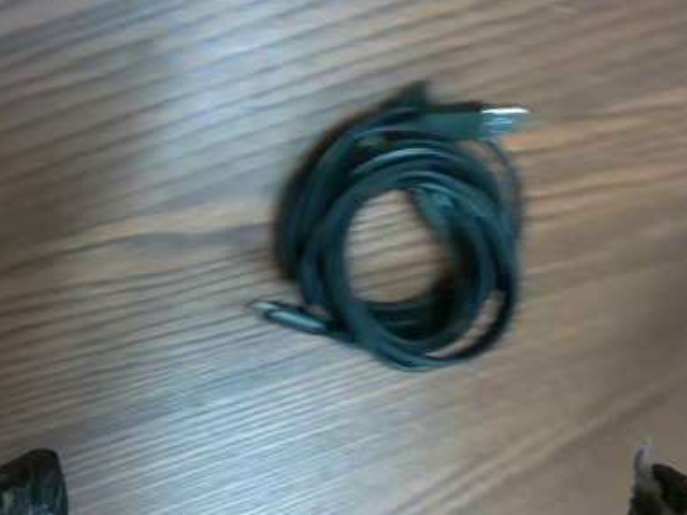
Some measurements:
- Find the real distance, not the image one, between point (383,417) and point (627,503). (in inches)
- 7.5 inches.
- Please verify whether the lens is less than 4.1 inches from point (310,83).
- No.
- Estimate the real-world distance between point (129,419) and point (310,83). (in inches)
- 6.0 inches.
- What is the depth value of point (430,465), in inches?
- 11.5 inches.
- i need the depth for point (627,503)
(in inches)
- 13.8 inches.
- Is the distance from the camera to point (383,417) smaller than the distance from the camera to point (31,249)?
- No.
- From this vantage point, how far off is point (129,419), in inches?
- 9.3 inches.
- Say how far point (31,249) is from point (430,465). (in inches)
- 8.2 inches.
